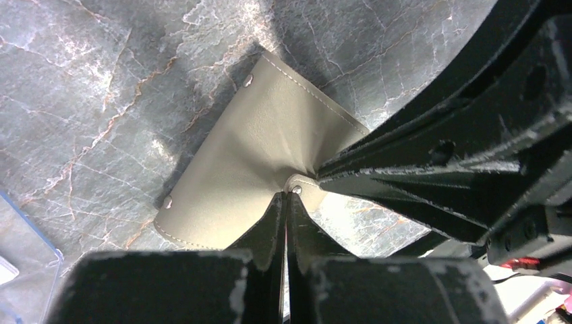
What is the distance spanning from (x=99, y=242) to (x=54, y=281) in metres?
0.03

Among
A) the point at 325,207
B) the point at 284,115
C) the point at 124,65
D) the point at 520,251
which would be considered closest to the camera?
the point at 520,251

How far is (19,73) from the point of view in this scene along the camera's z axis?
0.11 meters

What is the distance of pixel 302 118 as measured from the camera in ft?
0.48

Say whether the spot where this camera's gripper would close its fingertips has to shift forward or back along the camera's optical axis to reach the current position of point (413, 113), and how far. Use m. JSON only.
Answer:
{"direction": "back", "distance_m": 0.039}

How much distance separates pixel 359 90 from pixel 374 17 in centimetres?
3.7

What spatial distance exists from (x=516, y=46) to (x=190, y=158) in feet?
0.44

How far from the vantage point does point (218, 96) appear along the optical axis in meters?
0.14

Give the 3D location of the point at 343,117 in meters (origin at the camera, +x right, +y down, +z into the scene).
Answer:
(0.028, -0.024, 0.153)

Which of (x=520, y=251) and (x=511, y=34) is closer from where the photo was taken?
(x=511, y=34)

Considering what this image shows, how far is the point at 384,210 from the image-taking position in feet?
0.77

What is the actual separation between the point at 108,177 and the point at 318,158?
0.10 meters

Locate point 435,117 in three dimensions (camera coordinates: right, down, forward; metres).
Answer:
(0.050, -0.016, 0.101)

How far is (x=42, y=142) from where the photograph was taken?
12.1cm

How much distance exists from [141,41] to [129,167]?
6.0 centimetres

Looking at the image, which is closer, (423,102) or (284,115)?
(423,102)

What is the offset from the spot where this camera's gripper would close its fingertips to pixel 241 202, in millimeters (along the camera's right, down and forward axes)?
(-24, 3, 8)

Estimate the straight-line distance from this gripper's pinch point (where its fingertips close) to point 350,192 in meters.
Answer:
0.03

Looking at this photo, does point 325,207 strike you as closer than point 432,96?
No

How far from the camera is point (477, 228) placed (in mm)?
127

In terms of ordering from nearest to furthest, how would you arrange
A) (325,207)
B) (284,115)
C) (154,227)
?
(284,115), (154,227), (325,207)

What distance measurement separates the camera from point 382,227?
24.5 cm

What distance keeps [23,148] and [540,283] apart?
0.73 meters

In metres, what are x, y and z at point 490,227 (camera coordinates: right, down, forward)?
(0.075, 0.024, 0.109)

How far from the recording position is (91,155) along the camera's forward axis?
131mm

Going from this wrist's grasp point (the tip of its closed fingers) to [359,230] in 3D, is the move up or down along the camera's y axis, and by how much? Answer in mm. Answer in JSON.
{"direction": "down", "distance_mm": 36}

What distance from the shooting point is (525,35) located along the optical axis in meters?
0.07
